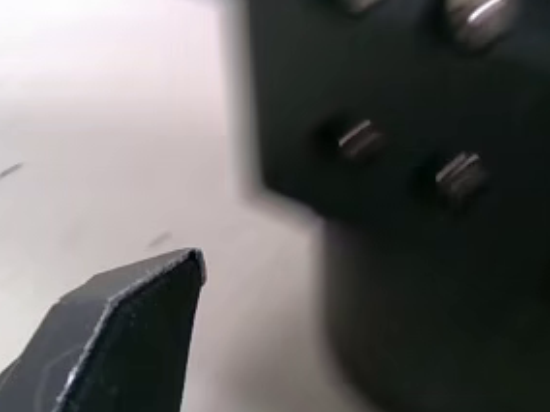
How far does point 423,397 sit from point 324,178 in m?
0.035

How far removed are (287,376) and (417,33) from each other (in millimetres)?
61

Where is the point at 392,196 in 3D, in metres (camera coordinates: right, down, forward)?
(0.010, -0.001, 0.067)

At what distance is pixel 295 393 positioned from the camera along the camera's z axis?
10.4 centimetres

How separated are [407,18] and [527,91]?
0.036ft

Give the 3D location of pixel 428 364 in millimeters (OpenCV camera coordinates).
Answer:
(18, 18, 85)

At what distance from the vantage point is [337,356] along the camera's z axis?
0.103m

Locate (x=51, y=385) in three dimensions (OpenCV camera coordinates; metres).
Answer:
(-0.018, 0.015, 0.067)

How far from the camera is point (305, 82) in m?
0.067

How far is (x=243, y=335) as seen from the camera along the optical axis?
11.1 centimetres

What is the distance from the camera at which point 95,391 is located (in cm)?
6.8

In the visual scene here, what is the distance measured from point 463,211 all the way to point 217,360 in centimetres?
5.4

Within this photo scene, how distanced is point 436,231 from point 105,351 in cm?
3.2

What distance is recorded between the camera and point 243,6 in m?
0.067

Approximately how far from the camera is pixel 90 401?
6.8 cm

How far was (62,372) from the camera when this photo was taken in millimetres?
68

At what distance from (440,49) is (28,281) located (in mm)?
82

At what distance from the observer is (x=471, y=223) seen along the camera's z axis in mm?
65
